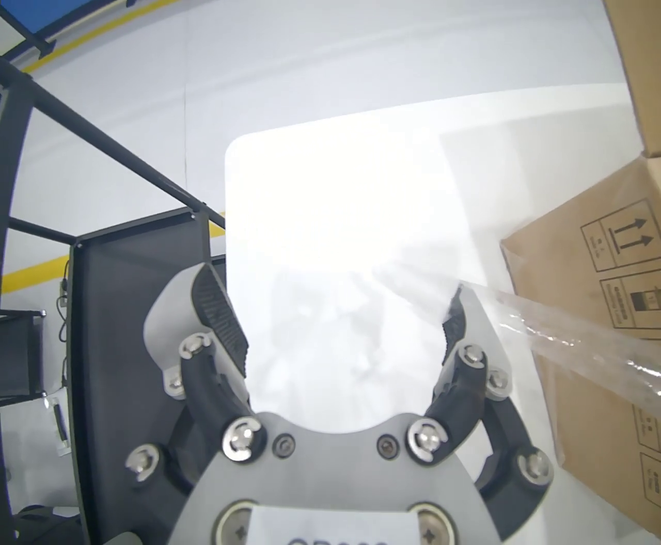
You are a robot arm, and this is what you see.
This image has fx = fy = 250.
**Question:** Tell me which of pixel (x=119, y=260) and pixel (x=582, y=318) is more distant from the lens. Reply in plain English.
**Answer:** Pixel (x=119, y=260) sits farther back.

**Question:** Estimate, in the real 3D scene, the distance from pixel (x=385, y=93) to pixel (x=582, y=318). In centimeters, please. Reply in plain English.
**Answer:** Approximately 112.9 cm.

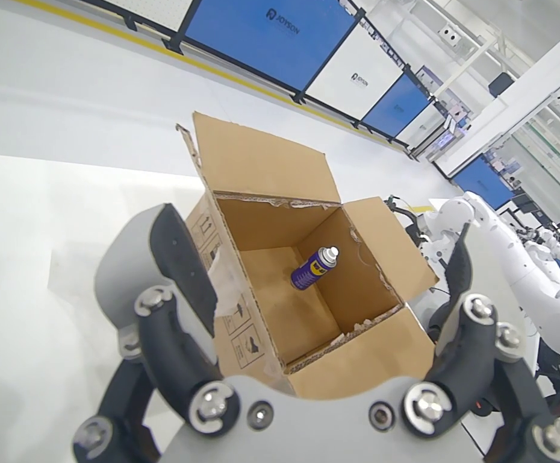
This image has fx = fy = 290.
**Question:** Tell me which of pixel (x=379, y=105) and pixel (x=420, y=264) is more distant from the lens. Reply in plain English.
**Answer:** Pixel (x=379, y=105) sits farther back.

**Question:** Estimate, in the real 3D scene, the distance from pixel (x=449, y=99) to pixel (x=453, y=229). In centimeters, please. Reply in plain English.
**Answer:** Approximately 721.6 cm.

